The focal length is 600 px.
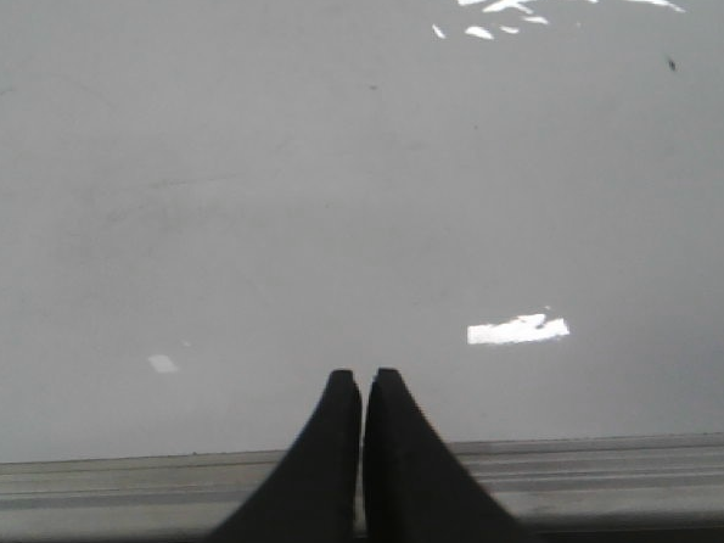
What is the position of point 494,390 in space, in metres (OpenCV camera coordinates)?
(0.035, 0.031, 0.160)

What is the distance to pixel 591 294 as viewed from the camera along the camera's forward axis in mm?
157

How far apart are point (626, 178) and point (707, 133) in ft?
0.076

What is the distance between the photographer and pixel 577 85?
0.159 metres

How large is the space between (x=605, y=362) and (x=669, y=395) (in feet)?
0.057

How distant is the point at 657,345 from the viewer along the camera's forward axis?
0.155 m

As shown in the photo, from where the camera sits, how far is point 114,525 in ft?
0.537

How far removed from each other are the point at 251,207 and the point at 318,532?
115 millimetres

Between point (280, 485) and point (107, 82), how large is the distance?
0.466ft

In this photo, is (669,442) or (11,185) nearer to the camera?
(669,442)

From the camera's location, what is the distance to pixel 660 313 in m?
0.155

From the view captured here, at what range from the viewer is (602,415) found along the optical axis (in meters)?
0.157

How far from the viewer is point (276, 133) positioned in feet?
0.551

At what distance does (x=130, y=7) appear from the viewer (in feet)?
0.568

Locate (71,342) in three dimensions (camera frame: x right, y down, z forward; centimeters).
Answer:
(-8.2, 2.0, 17.2)

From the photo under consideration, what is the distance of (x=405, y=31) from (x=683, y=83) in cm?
7.4

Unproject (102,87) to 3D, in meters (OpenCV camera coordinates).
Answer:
(-0.075, -0.054, 0.173)

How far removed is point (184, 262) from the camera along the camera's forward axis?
17.0 cm

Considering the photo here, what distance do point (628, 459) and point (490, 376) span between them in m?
0.039
